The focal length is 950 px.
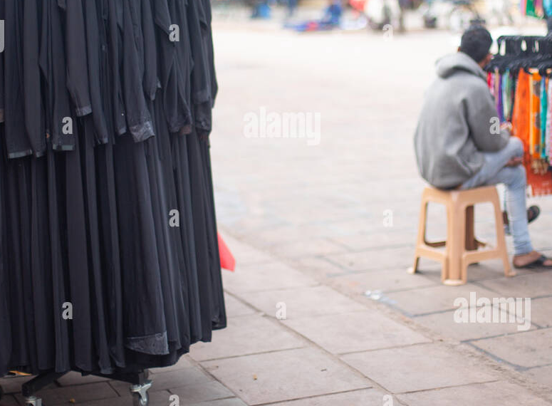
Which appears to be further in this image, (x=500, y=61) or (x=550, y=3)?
(x=550, y=3)

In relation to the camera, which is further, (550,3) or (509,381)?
(550,3)

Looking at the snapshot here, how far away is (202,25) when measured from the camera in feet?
12.8

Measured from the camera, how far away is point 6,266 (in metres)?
3.62

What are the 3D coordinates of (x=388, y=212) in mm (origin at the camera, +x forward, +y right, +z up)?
(7404, 873, -74)

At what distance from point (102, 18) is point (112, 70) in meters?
0.20

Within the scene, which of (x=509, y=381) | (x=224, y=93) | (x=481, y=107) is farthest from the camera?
(x=224, y=93)

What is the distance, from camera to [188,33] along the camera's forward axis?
382 cm

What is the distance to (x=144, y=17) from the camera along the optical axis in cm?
367

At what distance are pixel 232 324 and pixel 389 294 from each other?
3.34 ft

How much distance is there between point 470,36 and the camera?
5.73 metres

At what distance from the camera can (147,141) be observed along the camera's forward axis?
145 inches

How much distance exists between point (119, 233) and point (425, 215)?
272 centimetres

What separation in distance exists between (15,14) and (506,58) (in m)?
3.66

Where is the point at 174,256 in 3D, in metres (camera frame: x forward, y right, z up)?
(3.82, -0.40, -0.21)

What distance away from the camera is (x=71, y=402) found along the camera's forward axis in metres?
4.06

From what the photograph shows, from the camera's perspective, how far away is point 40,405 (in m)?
3.83

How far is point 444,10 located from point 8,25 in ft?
76.0

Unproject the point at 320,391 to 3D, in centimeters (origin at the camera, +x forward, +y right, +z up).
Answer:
(417, 19, -81)

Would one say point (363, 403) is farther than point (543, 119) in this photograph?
No

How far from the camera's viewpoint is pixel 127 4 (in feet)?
11.8

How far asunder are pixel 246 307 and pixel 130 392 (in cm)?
134

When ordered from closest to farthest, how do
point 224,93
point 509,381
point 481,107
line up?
point 509,381, point 481,107, point 224,93
